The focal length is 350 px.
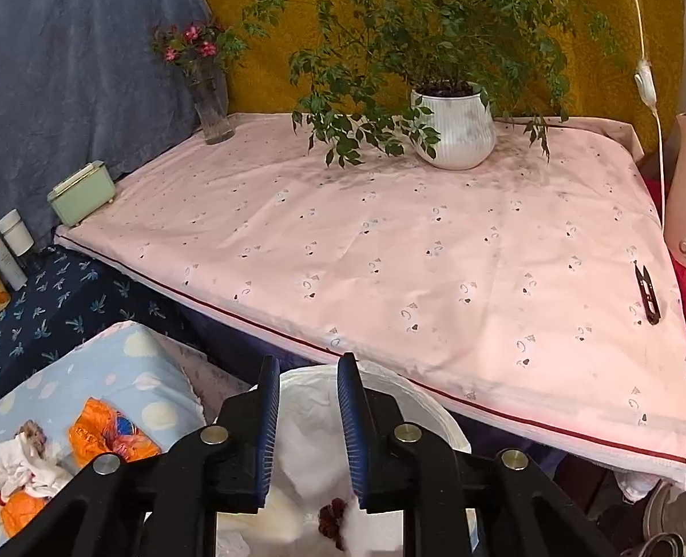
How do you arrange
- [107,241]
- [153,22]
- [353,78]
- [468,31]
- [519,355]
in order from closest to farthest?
[519,355], [468,31], [353,78], [107,241], [153,22]

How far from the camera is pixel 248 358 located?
85.9 centimetres

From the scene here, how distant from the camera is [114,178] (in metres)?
0.95

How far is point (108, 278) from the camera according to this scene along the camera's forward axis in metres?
0.73

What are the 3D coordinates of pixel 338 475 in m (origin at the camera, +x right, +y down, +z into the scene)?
(0.000, 0.275, 0.443)

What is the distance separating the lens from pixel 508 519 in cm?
5.6

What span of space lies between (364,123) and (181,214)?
0.40 meters

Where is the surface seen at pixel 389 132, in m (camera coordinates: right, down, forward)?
(0.084, -0.249, 0.571)

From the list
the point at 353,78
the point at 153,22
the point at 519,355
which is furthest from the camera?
the point at 153,22

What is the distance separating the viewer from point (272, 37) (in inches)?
32.16

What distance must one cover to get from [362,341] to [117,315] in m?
0.72

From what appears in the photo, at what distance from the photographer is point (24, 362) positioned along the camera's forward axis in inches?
20.77

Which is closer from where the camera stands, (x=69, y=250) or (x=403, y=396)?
(x=403, y=396)

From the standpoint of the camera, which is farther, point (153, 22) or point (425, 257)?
point (153, 22)

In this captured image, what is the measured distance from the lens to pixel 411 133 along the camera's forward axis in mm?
555

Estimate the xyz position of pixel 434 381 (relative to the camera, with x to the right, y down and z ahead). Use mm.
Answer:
(85, 94, 309)

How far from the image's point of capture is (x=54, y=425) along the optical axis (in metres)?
0.34

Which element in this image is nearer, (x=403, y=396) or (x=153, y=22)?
(x=403, y=396)

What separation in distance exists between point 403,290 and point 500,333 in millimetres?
120

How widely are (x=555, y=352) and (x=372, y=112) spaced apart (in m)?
0.46

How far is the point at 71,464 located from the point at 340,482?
0.37 meters

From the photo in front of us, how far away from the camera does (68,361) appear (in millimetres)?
441

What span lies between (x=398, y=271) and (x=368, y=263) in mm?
42
